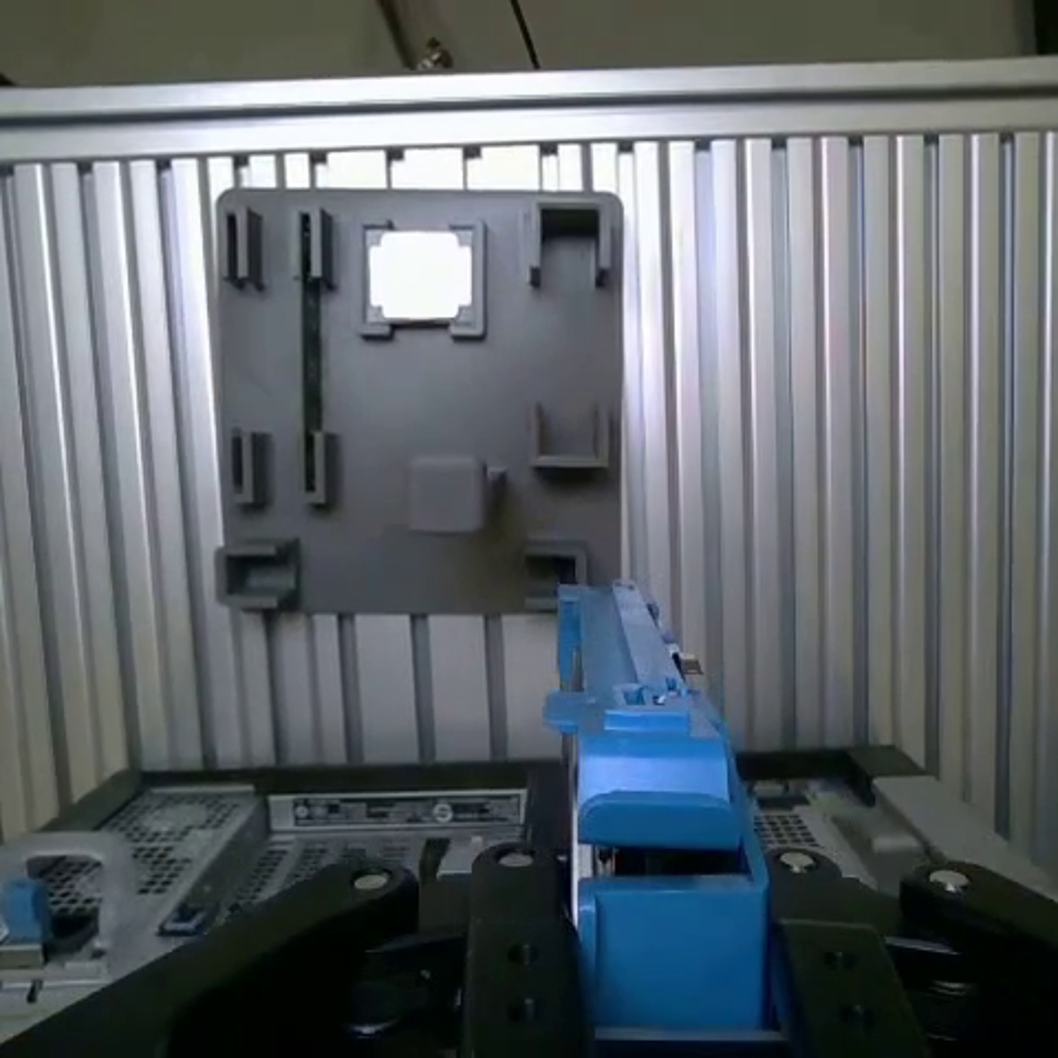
the grey fixture plate measured width: 21cm
the grey fixture plate depth: 32cm
